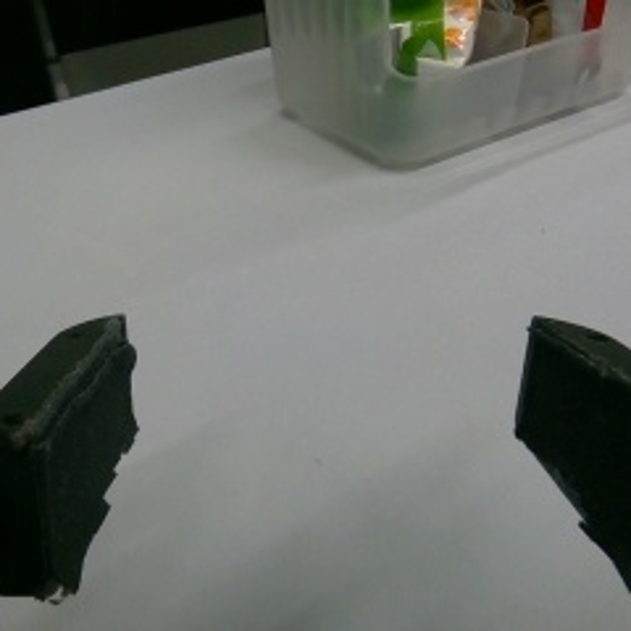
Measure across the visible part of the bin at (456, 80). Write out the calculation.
True size: about 22.7 cm
Edges: (277, 85), (627, 85)
Apparent size = 627 - 277 = 350 px
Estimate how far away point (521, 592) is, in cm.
13.9
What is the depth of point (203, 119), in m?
0.38
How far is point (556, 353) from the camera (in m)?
0.09
